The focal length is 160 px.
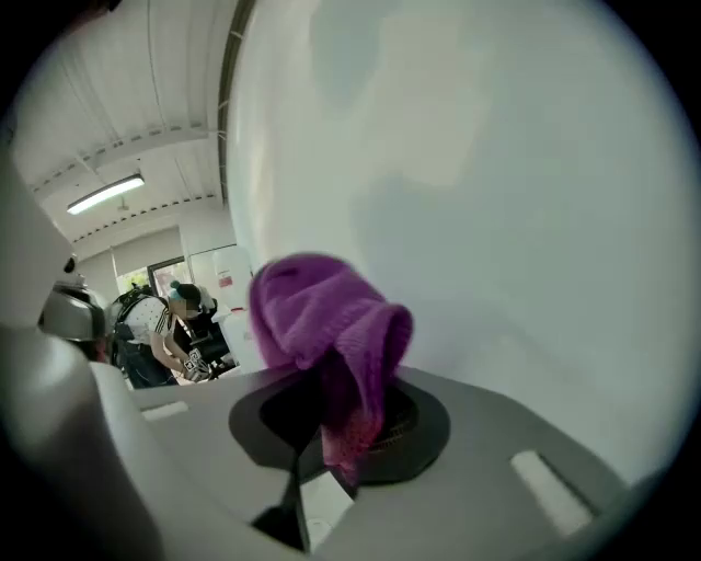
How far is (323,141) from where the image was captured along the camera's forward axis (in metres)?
0.144

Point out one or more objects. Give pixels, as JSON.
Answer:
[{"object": "cloth", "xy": [330, 319]}]

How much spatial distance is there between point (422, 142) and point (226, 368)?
2.482 metres

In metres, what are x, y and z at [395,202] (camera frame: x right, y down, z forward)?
(0.032, -0.053, 0.108)

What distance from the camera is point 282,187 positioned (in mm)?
262

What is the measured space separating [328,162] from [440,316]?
0.175m

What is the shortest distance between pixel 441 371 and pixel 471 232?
111 millimetres

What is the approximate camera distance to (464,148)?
0.063 meters

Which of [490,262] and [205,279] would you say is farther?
[205,279]

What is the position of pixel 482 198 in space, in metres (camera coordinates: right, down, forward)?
(0.067, -0.040, 0.067)

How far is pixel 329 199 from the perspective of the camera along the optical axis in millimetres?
168

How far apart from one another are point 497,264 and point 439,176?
2.29 inches

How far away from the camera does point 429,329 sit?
117mm

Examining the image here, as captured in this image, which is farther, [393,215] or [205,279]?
[205,279]

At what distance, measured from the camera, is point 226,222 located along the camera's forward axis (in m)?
3.081

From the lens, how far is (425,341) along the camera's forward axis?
123 mm

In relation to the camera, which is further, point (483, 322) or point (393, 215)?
point (393, 215)

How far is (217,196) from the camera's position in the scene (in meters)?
2.734
